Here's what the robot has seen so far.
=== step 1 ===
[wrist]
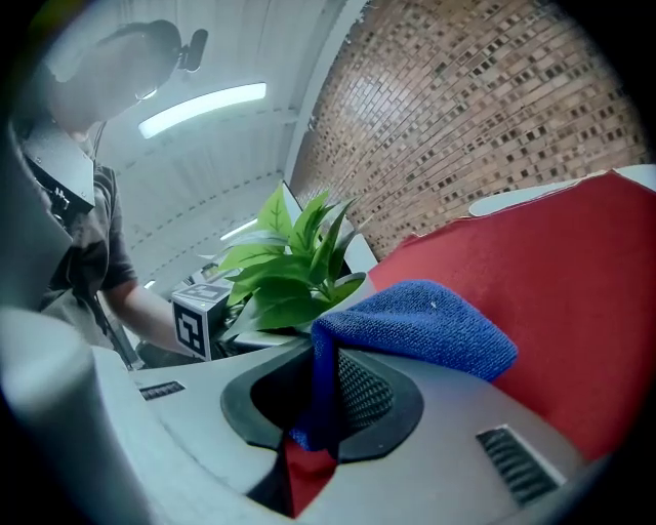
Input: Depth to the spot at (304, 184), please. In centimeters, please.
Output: 272
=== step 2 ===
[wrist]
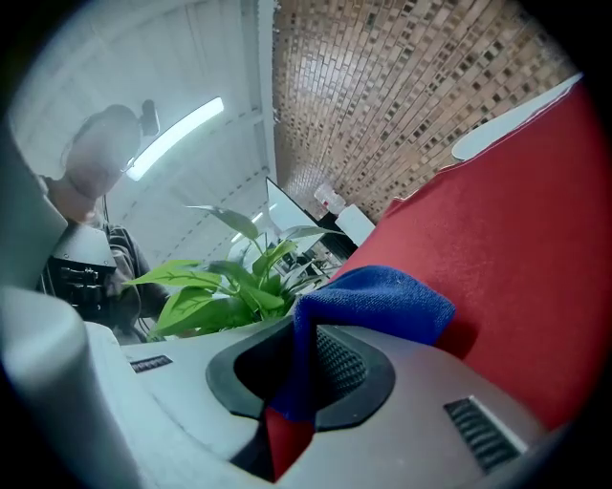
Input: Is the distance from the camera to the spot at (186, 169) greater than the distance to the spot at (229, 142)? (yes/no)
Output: No.
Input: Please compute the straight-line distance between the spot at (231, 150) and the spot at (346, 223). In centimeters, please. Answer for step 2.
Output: 245
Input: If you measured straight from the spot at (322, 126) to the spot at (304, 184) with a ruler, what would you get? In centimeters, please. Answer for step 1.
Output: 118
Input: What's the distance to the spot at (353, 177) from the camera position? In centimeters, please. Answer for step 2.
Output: 166
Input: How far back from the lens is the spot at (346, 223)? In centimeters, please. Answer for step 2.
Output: 194
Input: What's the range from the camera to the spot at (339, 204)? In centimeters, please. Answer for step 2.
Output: 197
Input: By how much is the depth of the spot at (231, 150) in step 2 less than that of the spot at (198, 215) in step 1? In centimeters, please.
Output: 59
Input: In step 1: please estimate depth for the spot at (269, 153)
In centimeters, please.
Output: 256
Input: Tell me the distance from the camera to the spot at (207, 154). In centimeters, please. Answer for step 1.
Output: 172
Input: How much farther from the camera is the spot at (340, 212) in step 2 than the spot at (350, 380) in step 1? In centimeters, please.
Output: 192
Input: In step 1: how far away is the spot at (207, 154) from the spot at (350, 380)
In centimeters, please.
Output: 305
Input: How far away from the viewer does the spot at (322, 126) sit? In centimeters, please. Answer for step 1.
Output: 163
